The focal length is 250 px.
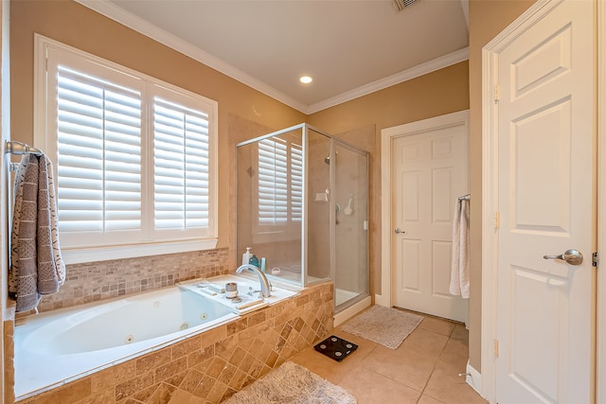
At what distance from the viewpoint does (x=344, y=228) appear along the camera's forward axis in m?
2.72

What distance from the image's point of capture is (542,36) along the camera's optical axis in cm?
118

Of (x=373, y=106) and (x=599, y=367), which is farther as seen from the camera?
(x=373, y=106)

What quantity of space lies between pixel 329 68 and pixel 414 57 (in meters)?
0.82

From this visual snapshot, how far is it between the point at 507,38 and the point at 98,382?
8.56 feet

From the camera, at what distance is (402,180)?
281 centimetres

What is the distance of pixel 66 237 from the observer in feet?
5.19

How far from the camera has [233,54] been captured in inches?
92.3

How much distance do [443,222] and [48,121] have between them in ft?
10.8

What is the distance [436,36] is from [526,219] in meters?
1.73

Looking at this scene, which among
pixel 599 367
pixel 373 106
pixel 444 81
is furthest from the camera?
pixel 373 106

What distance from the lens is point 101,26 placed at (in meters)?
1.76

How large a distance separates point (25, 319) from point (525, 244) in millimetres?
2855

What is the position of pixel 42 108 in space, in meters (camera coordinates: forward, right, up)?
(1.51, -1.61, 0.58)

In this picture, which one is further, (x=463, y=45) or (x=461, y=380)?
(x=463, y=45)

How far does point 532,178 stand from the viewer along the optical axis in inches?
48.1

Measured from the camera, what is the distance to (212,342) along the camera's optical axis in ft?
4.54

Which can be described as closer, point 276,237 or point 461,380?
point 461,380

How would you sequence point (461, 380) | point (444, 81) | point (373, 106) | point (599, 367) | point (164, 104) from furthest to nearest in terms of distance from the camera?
point (373, 106) > point (444, 81) > point (164, 104) > point (461, 380) > point (599, 367)

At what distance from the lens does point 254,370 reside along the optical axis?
158 centimetres

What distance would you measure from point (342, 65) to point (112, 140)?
2.16 meters

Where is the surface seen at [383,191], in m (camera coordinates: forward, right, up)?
(2.85, 0.93, 0.12)

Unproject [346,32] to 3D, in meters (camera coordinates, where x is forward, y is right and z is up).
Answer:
(2.06, 0.36, 1.43)
